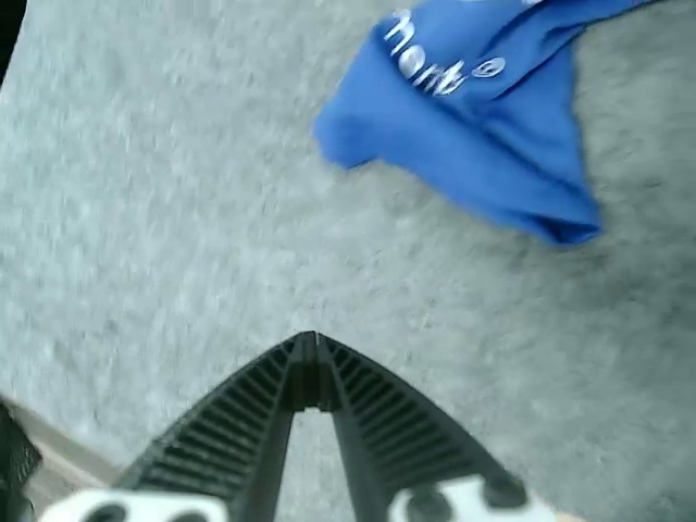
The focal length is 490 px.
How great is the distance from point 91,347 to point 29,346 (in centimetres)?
5.4

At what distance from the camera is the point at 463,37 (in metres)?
0.22

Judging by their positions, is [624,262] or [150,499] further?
[624,262]

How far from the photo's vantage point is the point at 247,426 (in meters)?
0.10

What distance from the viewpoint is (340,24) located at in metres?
0.27

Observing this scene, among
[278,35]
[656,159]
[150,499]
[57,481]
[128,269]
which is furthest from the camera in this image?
[57,481]

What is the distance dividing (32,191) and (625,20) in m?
0.37

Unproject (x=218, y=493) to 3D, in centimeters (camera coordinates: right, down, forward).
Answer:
(-2.0, 3.7, 7.9)

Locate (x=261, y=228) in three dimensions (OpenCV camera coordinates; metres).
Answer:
(-0.049, -0.019, 0.282)

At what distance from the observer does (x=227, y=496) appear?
7.9cm

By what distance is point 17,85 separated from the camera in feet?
1.16

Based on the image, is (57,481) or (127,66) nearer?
(127,66)

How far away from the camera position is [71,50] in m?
0.34

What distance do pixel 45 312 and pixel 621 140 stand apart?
1.169 feet

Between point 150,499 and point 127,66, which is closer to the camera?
point 150,499

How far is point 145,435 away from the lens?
0.988 ft

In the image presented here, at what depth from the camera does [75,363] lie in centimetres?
32.1

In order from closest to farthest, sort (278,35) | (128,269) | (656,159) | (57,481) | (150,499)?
(150,499) < (656,159) < (278,35) < (128,269) < (57,481)

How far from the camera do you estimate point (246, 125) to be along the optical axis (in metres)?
0.29

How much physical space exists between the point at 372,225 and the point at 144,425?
187 mm

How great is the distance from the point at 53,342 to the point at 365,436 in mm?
308

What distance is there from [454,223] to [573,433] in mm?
111

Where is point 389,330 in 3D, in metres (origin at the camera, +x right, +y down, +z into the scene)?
(0.023, 0.035, 0.254)
